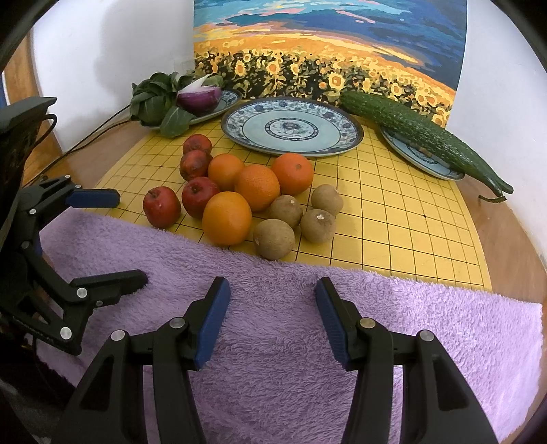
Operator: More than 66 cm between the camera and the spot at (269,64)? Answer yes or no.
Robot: no
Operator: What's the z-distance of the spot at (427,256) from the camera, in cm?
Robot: Looks like 14.3 cm.
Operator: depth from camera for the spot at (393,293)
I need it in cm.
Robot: Maybe 11.8 cm.
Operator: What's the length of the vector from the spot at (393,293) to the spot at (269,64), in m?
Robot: Best guess: 0.380 m.
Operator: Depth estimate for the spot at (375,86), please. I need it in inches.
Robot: Close to 10.3 in.
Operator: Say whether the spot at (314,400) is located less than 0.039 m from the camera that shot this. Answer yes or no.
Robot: no
